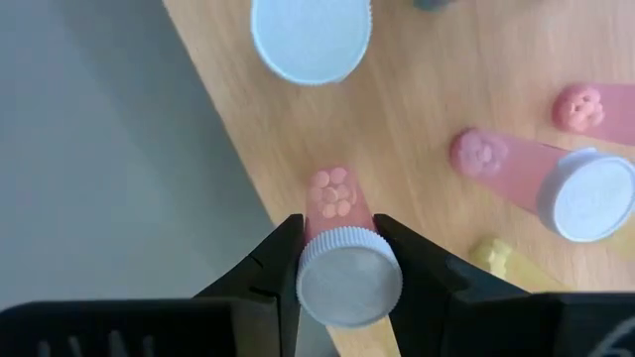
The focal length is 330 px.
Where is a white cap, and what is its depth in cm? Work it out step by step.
Position in the image: (349, 273)
Opposite edges: (298, 277), (401, 277)
Apparent span = 401 - 298 = 103 px
True span ~ 2.5 cm
Depth = focal length * true span / apparent span = 330 * 2.5 / 103 = 8.0 cm
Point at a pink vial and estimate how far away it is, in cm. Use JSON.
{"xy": [593, 107], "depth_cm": 13.6}
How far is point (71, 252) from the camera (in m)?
0.19
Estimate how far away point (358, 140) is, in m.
0.14
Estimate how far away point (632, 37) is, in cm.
14.2
